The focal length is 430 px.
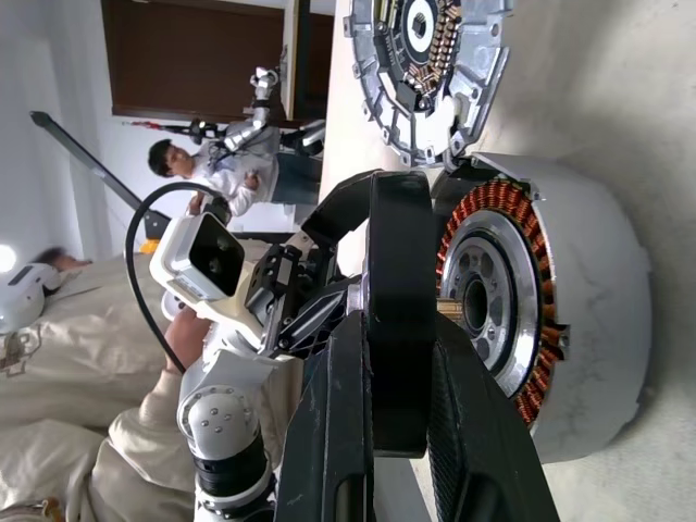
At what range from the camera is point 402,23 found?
0.162 meters

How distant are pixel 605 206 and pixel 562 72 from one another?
0.178 ft

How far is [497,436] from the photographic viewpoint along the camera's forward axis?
6.4 centimetres

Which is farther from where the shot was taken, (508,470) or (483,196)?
(483,196)

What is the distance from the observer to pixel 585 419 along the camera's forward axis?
0.112 m

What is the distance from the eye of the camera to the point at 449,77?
0.457ft

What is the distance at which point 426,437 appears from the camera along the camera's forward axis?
0.274ft

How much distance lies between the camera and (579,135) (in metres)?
0.138

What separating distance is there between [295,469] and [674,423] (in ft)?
0.338

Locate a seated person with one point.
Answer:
[212,168]

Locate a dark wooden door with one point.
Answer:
[197,56]

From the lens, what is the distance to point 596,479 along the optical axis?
13.4cm

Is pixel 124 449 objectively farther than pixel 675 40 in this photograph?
Yes

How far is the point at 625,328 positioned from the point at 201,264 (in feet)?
0.666

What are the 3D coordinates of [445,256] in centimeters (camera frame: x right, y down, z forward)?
(4.0, -0.2, 17.1)

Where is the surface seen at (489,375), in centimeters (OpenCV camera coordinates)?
(2.5, 2.0, 7.4)

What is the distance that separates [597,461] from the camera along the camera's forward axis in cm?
13.3

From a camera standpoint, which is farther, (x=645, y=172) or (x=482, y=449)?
(x=645, y=172)
